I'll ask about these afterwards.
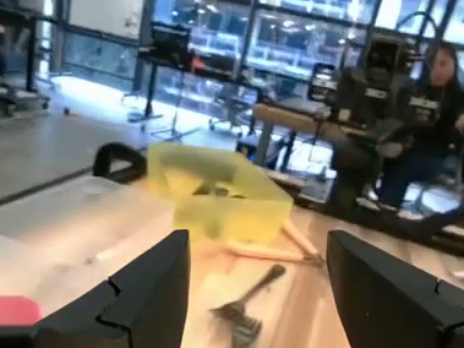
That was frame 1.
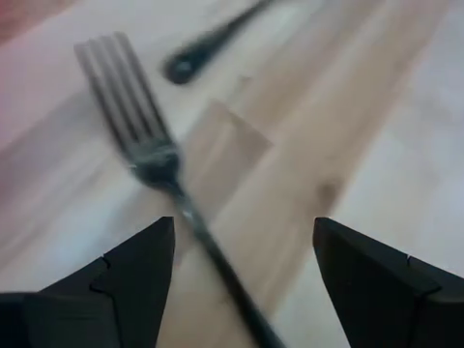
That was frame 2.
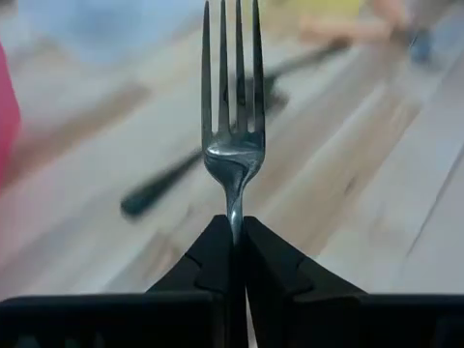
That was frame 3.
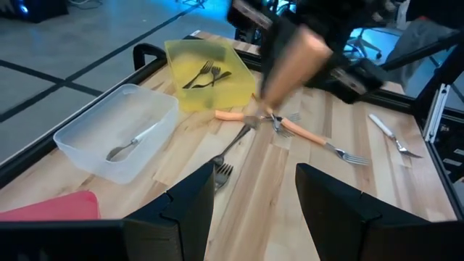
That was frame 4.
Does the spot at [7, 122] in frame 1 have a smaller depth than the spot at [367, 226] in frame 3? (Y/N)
N
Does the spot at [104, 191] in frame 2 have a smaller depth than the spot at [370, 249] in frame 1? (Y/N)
N
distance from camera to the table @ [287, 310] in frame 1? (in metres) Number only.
0.439
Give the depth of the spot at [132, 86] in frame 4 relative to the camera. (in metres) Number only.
0.480
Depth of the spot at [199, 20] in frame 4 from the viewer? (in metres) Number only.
3.237
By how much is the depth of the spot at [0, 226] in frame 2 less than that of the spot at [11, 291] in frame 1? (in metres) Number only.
0.235
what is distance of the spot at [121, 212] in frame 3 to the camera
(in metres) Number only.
0.196
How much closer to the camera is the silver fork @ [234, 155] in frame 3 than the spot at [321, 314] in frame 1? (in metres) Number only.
0.339
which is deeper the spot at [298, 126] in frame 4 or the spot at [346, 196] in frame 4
spot at [298, 126] in frame 4
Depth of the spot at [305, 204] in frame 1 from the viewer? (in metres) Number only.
0.768
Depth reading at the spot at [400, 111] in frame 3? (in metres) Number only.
0.299
